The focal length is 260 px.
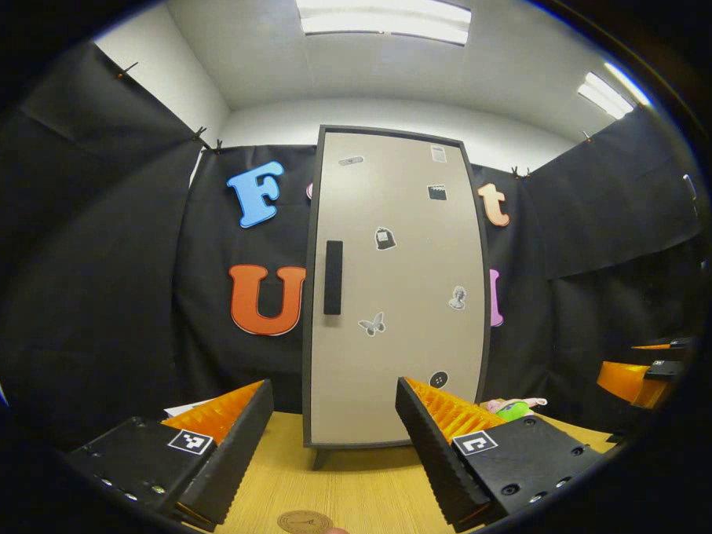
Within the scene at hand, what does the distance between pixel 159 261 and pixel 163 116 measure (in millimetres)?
696

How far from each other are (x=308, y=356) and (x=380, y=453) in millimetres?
416

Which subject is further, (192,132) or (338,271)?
(192,132)

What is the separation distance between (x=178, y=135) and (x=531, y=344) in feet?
6.401

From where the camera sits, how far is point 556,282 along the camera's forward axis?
3.079 ft

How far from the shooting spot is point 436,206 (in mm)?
520

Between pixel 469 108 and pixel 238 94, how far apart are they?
6.489 ft

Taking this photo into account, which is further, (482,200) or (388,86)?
(388,86)

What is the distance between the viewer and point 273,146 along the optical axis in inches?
41.69

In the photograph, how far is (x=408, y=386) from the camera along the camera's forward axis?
0.451ft

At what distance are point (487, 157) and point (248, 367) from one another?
1984 millimetres

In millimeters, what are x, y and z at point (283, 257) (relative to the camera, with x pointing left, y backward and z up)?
(265, -896, 38)

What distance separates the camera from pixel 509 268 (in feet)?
3.315

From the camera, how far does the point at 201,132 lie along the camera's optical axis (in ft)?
2.879

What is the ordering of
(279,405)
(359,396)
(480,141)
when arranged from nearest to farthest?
(359,396) → (279,405) → (480,141)

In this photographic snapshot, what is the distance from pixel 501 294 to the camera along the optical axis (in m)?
0.982

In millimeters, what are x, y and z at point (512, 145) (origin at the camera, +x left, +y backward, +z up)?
(-1266, -1503, 1100)

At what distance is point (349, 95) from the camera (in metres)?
1.647

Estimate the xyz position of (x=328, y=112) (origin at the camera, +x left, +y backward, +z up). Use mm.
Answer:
(192, -1595, 1356)

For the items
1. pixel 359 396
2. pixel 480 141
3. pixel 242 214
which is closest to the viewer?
pixel 359 396

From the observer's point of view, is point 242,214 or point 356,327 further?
point 242,214

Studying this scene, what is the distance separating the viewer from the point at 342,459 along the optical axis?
460mm

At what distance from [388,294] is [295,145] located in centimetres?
101.1
